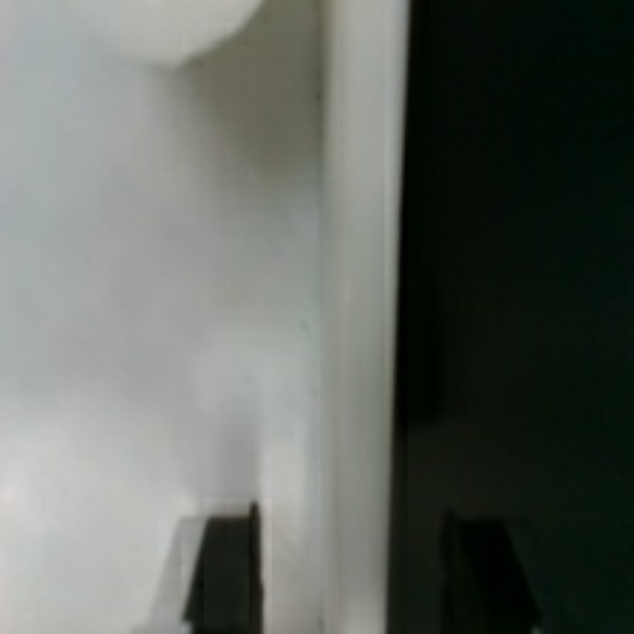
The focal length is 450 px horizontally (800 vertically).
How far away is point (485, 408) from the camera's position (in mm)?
101

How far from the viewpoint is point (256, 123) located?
0.265 ft

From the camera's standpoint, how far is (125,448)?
0.09 m

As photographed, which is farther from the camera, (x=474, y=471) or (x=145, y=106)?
(x=474, y=471)

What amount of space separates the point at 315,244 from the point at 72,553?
0.205 feet

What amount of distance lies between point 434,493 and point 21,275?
0.289 ft

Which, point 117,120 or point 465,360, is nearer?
point 117,120

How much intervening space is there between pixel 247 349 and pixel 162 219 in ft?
0.07

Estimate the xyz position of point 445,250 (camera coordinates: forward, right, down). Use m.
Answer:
(0.092, 0.026, -0.007)

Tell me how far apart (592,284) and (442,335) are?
3.4 cm

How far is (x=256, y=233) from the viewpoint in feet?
0.28

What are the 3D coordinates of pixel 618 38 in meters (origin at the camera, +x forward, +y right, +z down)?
(0.087, 0.058, -0.030)

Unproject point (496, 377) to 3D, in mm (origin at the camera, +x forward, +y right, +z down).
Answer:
(100, 39, 8)

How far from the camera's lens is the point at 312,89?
0.265 feet

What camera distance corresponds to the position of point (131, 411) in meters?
0.09

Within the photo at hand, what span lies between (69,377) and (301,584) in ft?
0.18

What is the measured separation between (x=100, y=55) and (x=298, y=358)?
4.7cm

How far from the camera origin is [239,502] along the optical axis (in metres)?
0.10

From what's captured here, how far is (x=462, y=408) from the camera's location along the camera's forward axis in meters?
0.10

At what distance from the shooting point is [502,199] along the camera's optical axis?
91mm
